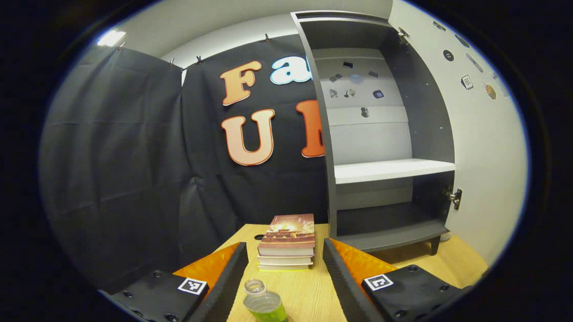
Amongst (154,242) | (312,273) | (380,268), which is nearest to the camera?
(380,268)

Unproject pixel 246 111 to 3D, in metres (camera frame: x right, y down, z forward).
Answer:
(-0.215, -0.306, 0.833)

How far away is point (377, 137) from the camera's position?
54.6cm

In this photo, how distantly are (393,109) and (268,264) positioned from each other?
786mm

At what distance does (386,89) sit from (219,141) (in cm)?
90.3

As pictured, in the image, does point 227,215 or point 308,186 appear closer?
point 308,186

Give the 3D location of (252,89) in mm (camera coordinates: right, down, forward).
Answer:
(-185, -463, 829)

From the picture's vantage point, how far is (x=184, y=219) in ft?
2.429

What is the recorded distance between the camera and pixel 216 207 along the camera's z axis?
0.897 metres

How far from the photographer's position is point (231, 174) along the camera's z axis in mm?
892

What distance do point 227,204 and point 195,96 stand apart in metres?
0.838

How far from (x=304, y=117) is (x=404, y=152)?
18.80 inches

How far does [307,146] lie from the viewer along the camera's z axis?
2.459 feet

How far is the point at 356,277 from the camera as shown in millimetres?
70

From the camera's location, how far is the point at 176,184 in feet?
2.503

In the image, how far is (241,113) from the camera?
0.839 metres

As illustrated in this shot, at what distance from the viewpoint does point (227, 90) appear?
863mm

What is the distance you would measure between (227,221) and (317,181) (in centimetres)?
62.2

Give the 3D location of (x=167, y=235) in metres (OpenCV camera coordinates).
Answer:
(-0.621, 0.435, 0.600)

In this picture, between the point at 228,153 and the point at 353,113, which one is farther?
the point at 228,153

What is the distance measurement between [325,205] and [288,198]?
0.187m

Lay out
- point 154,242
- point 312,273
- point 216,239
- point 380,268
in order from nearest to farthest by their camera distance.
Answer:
point 380,268 → point 312,273 → point 154,242 → point 216,239

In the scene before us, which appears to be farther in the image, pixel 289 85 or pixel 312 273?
pixel 289 85
